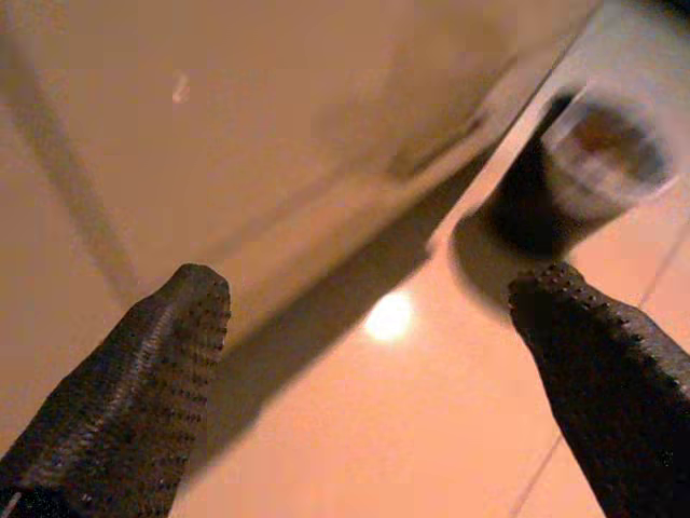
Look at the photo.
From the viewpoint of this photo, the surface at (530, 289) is 10 centimeters away.
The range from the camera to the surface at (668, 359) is 6 centimeters.
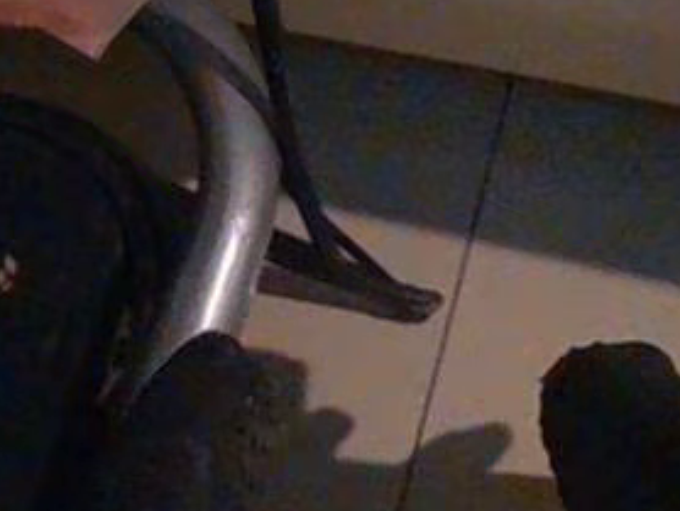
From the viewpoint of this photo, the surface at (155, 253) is 30 centimeters away.
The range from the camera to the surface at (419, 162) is 69 centimeters.
